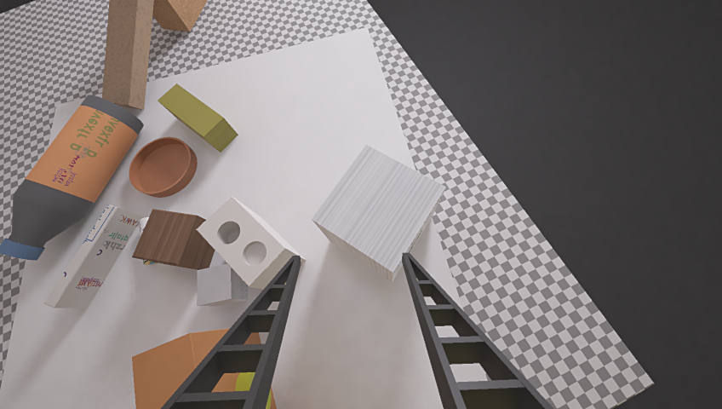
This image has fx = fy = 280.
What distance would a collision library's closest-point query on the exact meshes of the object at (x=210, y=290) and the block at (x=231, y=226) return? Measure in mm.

6 millimeters

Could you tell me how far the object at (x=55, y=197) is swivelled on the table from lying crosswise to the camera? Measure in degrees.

73°

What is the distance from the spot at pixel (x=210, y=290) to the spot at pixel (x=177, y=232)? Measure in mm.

63 millimeters

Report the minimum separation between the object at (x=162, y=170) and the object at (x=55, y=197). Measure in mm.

14 millimeters

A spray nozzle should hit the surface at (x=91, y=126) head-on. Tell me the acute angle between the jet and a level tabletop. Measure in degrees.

56°

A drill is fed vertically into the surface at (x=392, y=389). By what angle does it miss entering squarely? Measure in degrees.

0°

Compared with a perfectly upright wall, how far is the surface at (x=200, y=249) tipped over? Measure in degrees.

0°

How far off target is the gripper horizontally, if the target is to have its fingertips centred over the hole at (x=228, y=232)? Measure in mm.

121 millimeters

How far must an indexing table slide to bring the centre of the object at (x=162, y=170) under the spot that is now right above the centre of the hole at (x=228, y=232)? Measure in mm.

160 millimeters

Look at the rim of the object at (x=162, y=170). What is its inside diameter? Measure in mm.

70 millimeters

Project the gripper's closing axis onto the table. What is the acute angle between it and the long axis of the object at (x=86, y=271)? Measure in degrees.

70°

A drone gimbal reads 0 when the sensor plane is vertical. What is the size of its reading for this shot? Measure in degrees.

69°

